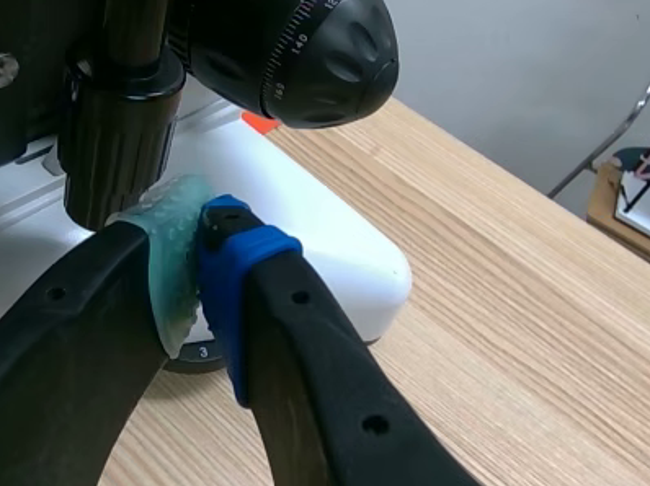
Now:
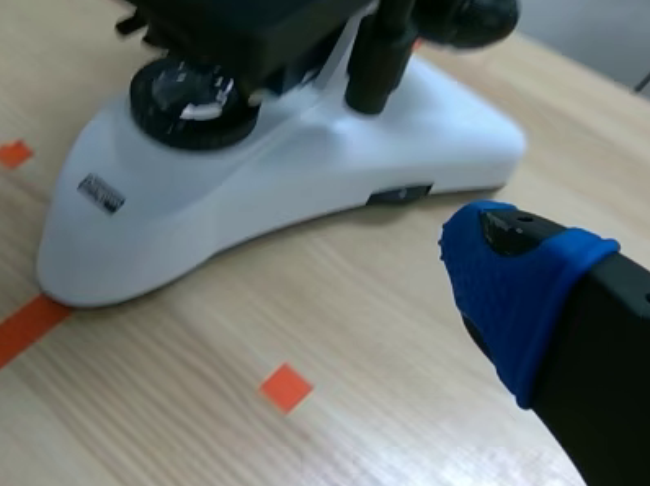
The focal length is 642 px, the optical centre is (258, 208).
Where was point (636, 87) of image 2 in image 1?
[549, 193]
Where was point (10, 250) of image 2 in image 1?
out of view
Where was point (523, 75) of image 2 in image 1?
[421, 172]
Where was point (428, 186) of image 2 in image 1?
hidden
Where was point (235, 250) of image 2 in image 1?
out of view
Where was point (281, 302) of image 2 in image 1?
out of view
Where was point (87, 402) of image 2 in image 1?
out of view
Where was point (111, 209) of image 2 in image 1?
out of view
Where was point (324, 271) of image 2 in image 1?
out of view
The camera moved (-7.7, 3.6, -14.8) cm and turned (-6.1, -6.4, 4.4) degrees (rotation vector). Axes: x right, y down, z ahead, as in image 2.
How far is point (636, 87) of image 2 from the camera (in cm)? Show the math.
In image 1: (549, 193)
Lens distortion: small
Without the rotation = (549, 193) rotated by (6.1, 6.4, -4.4) degrees = (639, 94)
Shift in y = 94 − 87 = 7 px, too small to triangulate
Depth by eye ≈ 134.1 cm
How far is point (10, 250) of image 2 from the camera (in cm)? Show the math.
In image 1: out of view, so can't triangulate
Depth by eye ≈ 34.2 cm
